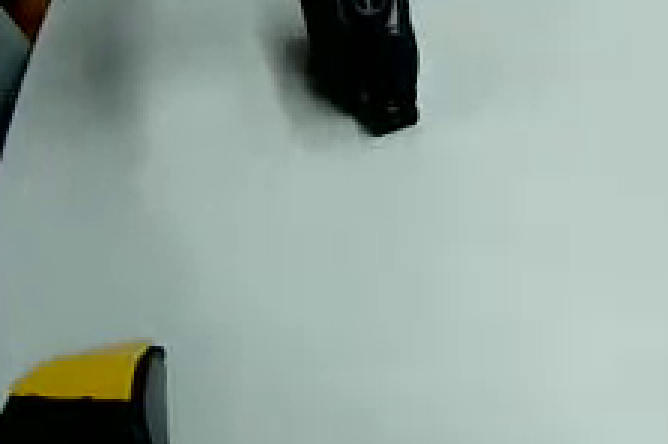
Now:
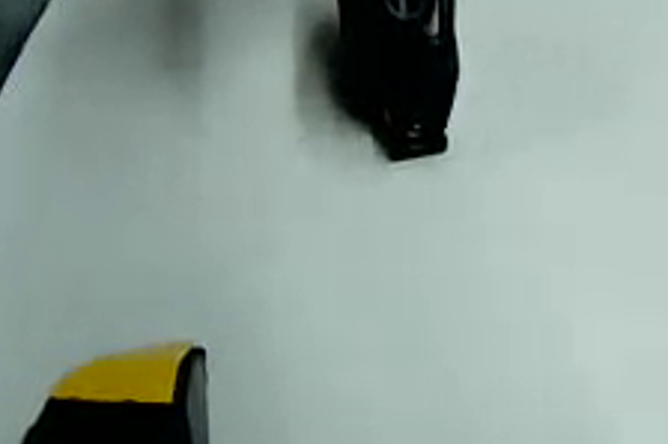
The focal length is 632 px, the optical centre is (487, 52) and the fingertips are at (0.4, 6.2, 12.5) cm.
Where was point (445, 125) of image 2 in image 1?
[415, 101]
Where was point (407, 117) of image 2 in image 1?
[384, 96]
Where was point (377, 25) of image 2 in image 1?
[343, 23]
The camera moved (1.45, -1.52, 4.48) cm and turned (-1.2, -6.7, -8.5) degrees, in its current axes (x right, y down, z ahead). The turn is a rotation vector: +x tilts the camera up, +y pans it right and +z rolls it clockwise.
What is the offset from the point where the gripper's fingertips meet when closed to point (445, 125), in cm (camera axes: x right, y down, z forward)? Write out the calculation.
Same point in image 1: (415, 101)
Lens distortion: small
Corrected for the turn = (415, 101) rotated by (1.2, 6.7, 8.5) degrees = (484, 82)
Parallax in y = 82 − 125 = -43 px
Pixels from centre = 82 − 52 = 30 px
Depth = (focal length × move down − pixels from centre × move ahead) ÷ parallax = (632 × (-1.52) − 30 × 4.48) ÷ (-43) = (-960.64 − 134.4) ÷ (-43) = -1095.04 ÷ (-43) = 25.5 cm
Right of the camera = (x − centre x) × depth ÷ focal length = (445 − 487) × 25.5 ÷ 632 = -1.7 cm
Down from the camera = (y − centre y) × depth ÷ focal length = (125 − 52) × 25.5 ÷ 632 = 2.9 cm
Offset = (right, down, depth) − fingertips = (-1.7, 2.9, 25.5) − (0.4, 6.2, 12.5) = (-2.1, -3.3, 13.0) cm
If I closed now, would that point be between the fingertips? no
